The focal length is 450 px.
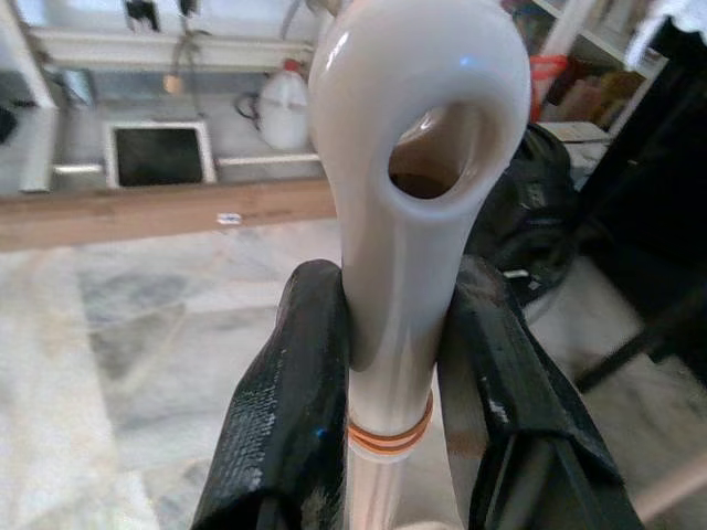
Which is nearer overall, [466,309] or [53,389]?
[466,309]

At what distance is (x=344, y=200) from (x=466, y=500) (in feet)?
0.17

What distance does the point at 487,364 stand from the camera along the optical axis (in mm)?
64

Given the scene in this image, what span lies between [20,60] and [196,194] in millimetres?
495

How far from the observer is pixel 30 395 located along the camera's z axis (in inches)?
29.66

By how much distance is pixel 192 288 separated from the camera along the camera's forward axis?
933 millimetres

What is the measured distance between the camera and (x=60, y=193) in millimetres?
914

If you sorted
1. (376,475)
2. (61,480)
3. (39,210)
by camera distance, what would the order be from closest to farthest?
1. (376,475)
2. (61,480)
3. (39,210)

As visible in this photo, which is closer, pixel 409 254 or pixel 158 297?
pixel 409 254

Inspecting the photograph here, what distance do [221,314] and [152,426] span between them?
0.24 m

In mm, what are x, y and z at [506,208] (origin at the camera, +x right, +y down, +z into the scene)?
(279, -102, 853)

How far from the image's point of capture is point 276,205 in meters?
1.06

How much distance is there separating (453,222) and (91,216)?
101.6 centimetres

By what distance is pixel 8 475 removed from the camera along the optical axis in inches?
26.87

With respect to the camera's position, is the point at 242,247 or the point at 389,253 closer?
the point at 389,253

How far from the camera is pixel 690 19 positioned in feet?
2.42

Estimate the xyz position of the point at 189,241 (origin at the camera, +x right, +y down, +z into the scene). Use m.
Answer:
(-0.383, -0.046, 1.008)

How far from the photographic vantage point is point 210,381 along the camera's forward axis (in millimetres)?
830

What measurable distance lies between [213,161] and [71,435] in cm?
68.1

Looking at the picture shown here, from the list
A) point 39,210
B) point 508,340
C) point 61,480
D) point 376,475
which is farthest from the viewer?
point 39,210

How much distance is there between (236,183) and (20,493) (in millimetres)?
684

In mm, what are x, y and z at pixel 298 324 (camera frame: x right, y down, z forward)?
(-10, 10, 71)

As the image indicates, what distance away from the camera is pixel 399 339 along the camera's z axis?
0.271 ft
